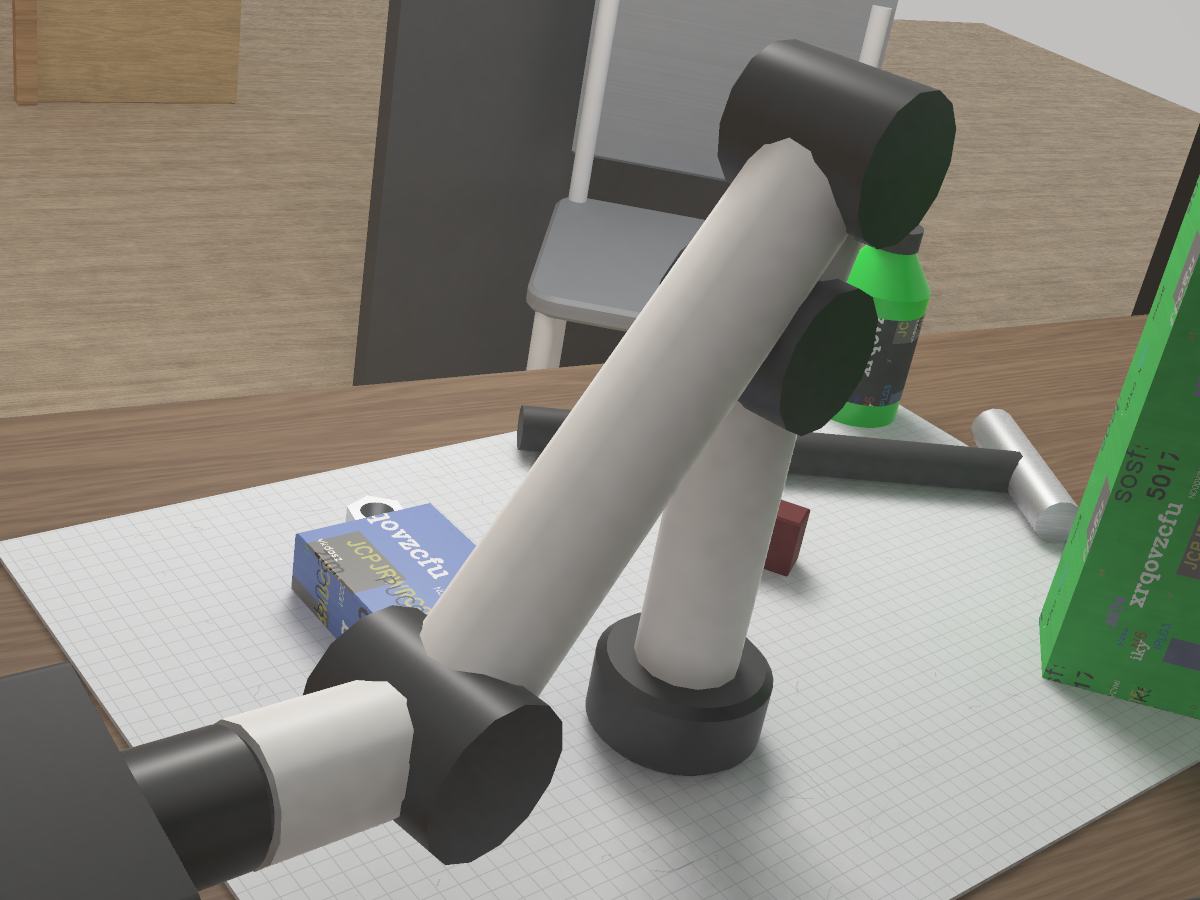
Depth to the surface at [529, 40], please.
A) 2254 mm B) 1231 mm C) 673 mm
A
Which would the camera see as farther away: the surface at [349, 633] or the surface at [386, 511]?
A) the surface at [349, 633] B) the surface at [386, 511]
B
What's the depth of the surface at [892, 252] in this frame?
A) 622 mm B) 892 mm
B
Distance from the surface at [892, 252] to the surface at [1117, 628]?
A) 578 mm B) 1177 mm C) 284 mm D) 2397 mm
C
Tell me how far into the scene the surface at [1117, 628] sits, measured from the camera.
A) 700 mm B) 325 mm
A
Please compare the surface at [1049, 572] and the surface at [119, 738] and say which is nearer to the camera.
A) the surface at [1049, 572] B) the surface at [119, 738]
B
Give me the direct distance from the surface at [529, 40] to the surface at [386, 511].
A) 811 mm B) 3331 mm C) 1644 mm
C
